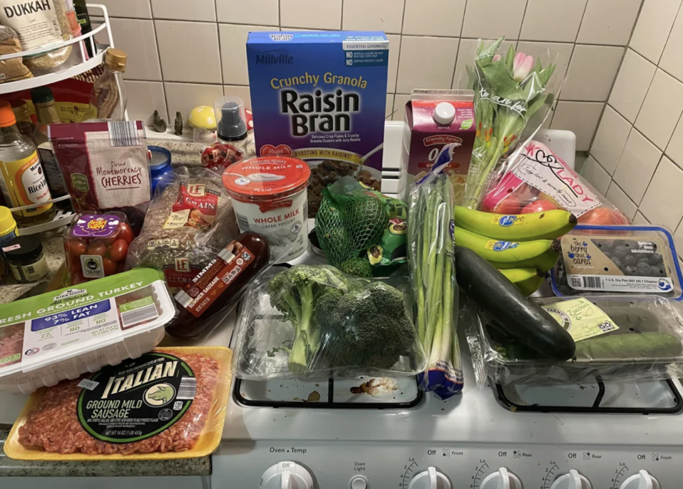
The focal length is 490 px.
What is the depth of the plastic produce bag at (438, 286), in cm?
68.0
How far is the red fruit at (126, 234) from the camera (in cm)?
75.5
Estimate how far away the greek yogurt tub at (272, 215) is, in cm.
74.0
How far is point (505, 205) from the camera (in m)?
0.876
